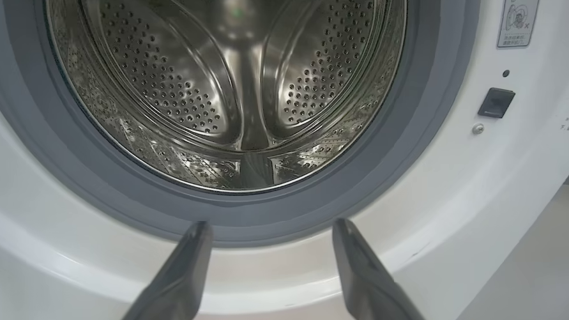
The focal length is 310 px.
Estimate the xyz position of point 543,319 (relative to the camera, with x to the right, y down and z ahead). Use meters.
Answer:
(0.574, 0.352, 0.679)

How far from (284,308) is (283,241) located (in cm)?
8.3

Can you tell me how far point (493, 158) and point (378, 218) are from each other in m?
0.110

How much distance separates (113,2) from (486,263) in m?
0.622

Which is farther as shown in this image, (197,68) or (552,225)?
(552,225)

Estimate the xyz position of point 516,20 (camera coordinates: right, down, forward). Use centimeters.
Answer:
(16.3, -9.8, 22.6)

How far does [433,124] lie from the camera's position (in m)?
0.259

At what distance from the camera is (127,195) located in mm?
270

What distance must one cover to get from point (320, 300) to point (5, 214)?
31.3 centimetres

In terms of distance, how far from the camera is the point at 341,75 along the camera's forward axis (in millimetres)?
594

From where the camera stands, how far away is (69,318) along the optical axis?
30.9 centimetres

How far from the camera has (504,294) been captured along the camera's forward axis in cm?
72.9

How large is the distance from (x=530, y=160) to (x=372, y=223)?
0.461 feet

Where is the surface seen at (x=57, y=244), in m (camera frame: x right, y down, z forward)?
(-0.216, 0.080, 0.280)

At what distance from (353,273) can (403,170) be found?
0.219 m

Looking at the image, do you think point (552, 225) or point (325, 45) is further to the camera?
point (552, 225)

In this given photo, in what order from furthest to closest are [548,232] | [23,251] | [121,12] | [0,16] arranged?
[548,232], [121,12], [23,251], [0,16]

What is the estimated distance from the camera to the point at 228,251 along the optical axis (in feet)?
1.015

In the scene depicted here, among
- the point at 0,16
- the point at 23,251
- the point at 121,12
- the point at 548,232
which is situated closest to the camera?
the point at 0,16

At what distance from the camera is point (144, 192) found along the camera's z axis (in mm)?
296

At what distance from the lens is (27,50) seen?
0.218 meters

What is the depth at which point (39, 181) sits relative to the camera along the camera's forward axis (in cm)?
25.0

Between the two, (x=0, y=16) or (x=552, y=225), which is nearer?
(x=0, y=16)
